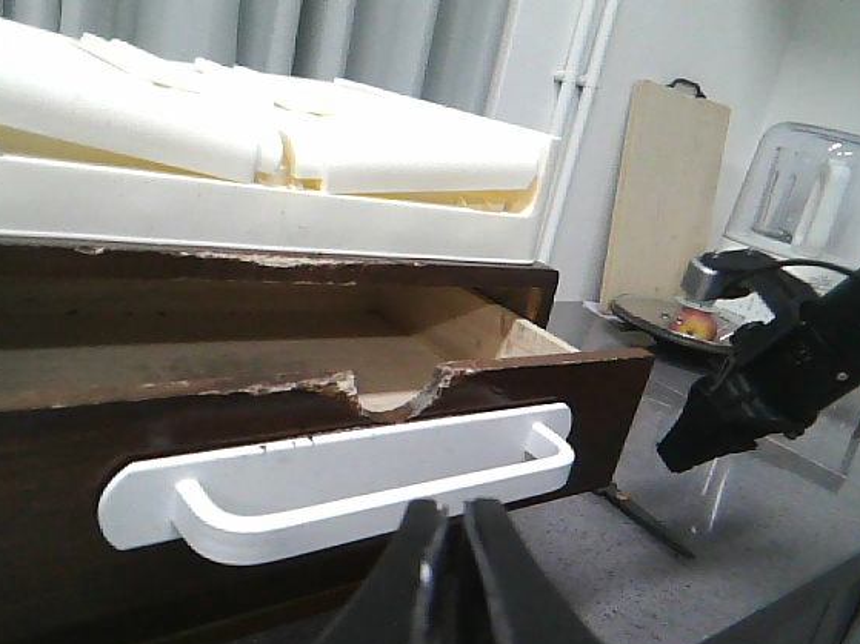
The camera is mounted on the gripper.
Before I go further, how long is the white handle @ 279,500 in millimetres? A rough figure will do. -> 181 mm
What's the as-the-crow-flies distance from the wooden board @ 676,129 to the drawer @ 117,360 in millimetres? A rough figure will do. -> 1144 mm
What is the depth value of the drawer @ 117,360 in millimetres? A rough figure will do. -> 397 mm
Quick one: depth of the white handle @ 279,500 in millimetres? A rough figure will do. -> 267 mm
